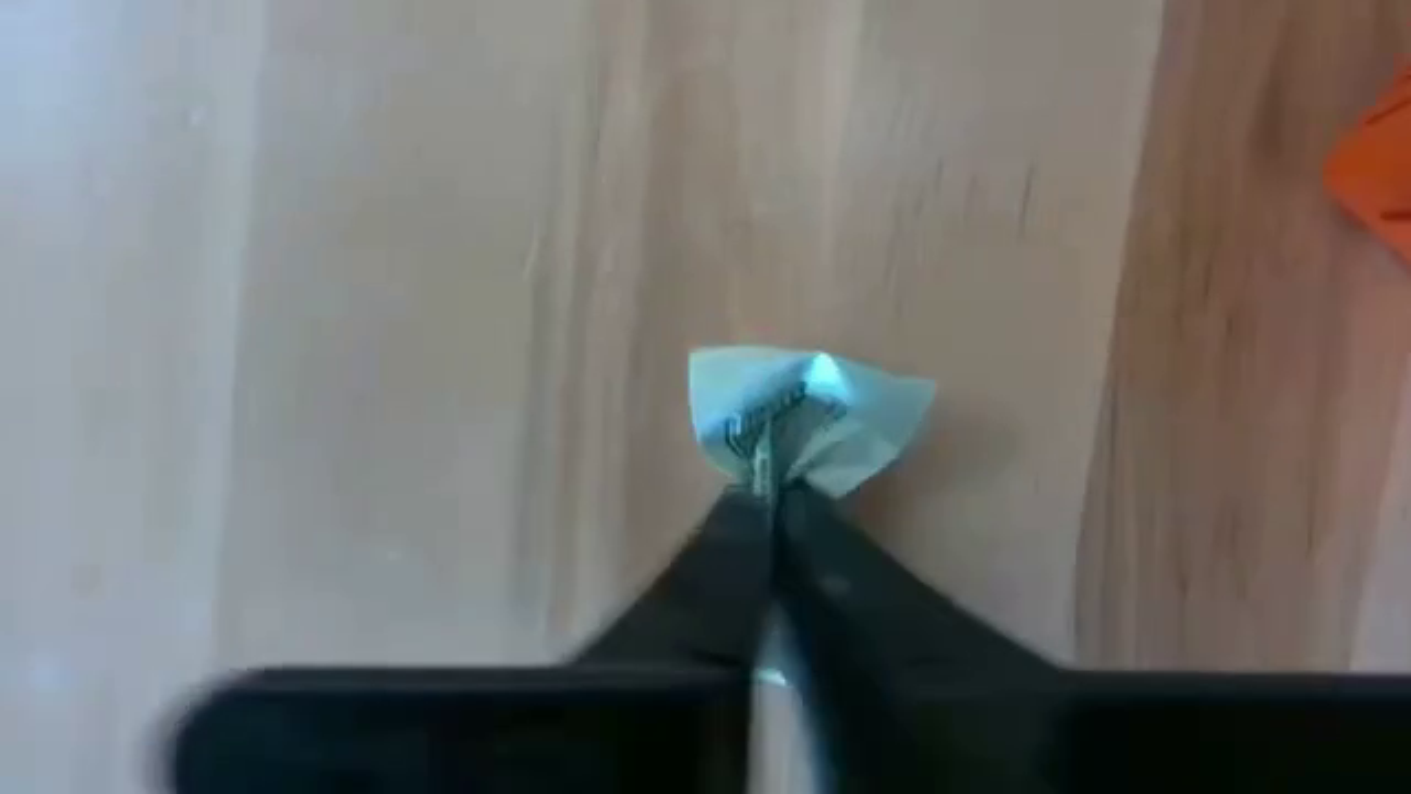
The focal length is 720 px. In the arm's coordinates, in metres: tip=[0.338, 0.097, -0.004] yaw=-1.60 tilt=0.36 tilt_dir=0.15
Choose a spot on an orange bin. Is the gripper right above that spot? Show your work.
Orange bin: pixel (1370, 164)
Where the gripper would land: (776, 527)
Gap right in the image ≈ 0.080 m
Gap up in the image ≈ 0.051 m
Image right, in the arm's axes = (cos(yaw), sin(yaw)) = (cos(-1.60), sin(-1.60)) = (-0.029, -1.000)
Image up, in the arm's axes = (-sin(yaw), cos(yaw)) = (1.000, -0.029)
Move = gap right × image right + gap up × image up = 0.080 × (-0.029, -1.000) + 0.051 × (1.000, -0.029) = (0.049, -0.081) m
Goal = tip + move = (0.338, 0.097) + (0.049, -0.081) = (0.387, 0.016) m
Length of the move = √(0.049² + (-0.081)²) = 0.095 m
Lined up (within 0.02 m)? 0.095 ≥ 0.02, so no
